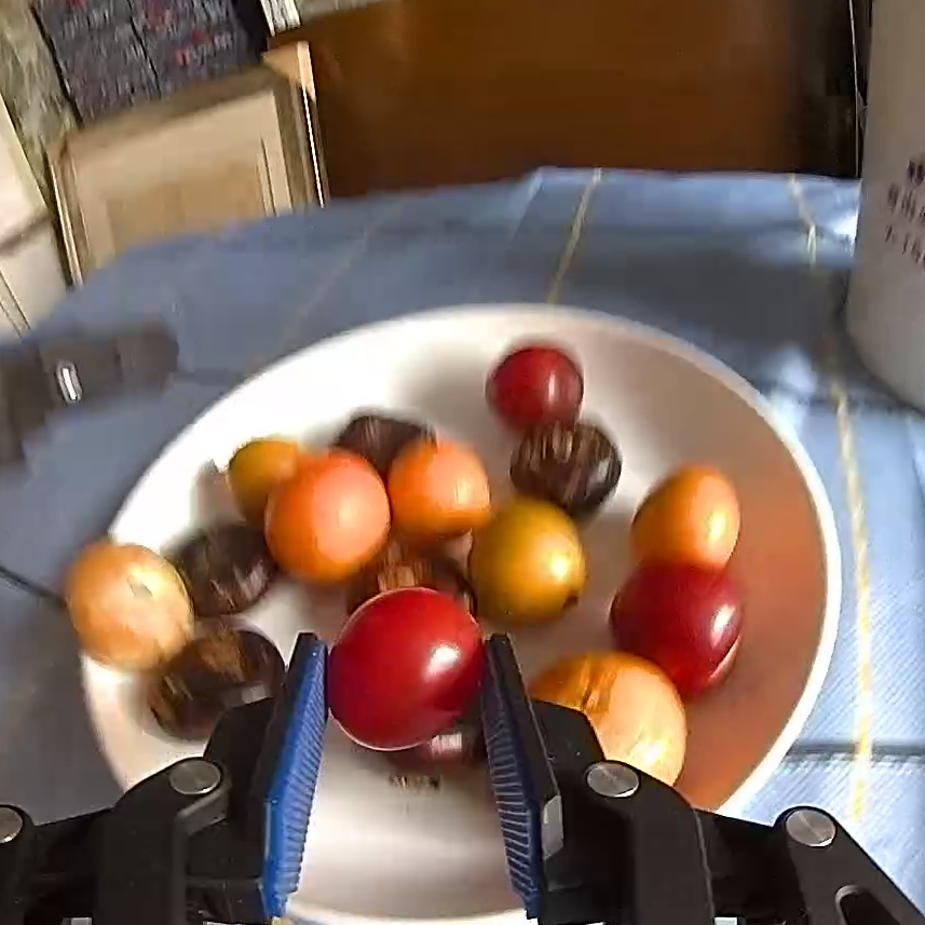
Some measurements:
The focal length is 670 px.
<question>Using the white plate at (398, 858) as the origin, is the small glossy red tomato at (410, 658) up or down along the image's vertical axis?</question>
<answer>up</answer>
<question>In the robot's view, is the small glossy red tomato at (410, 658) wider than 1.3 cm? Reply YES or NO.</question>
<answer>YES</answer>
